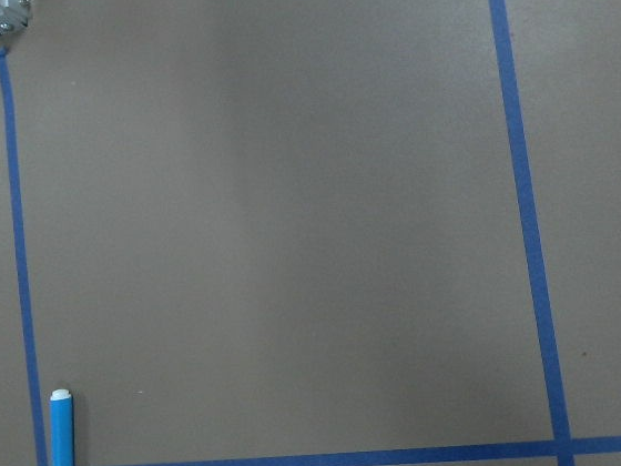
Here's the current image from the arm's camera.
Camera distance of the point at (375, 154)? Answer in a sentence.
The z-distance from the camera to the point at (375, 154) is 0.360 meters.
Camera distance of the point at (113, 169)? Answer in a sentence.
The z-distance from the camera to the point at (113, 169) is 0.417 meters.
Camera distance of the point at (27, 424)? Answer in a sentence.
The z-distance from the camera to the point at (27, 424) is 0.427 meters.
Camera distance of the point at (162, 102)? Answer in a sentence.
The z-distance from the camera to the point at (162, 102) is 0.408 meters.
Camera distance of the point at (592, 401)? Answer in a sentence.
The z-distance from the camera to the point at (592, 401) is 0.315 meters.
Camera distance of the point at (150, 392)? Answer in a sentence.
The z-distance from the camera to the point at (150, 392) is 0.398 meters.
